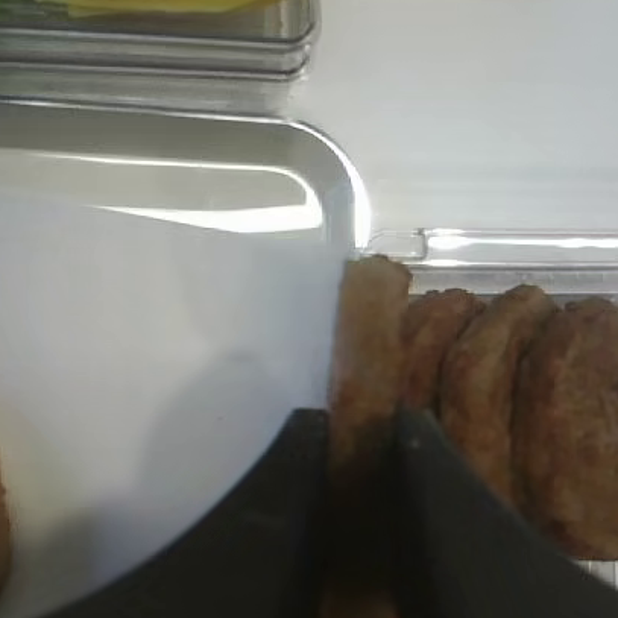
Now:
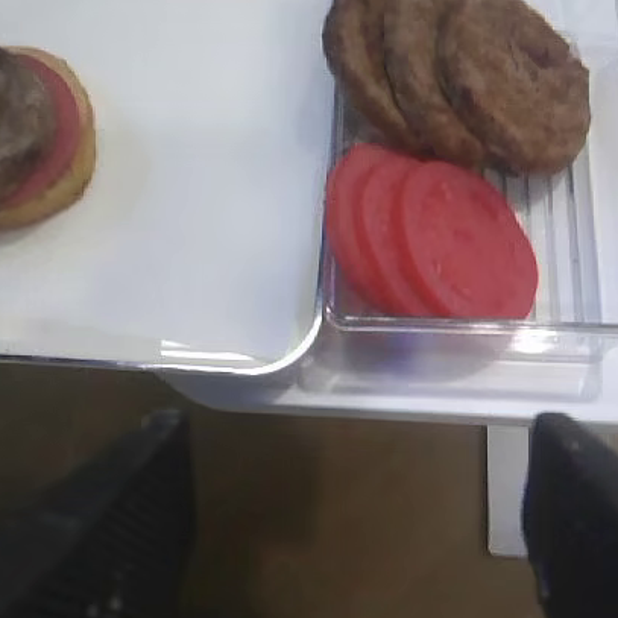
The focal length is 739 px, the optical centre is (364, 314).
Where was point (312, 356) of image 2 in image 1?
out of view
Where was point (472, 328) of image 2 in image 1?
out of view
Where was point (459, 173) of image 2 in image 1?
hidden
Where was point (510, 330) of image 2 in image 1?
out of view
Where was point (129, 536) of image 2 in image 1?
on the gripper
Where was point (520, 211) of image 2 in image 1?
hidden
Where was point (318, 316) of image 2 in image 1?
out of view
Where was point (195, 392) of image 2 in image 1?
out of view
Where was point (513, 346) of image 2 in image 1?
out of view
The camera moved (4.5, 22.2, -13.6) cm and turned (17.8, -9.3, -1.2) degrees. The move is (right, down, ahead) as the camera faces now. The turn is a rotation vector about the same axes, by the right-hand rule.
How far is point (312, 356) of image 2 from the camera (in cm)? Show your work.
Same point in image 1: out of view, so can't triangulate
Depth by eye ≈ 33.7 cm
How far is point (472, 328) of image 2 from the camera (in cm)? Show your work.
Same point in image 1: out of view, so can't triangulate
Depth by eye ≈ 29.3 cm
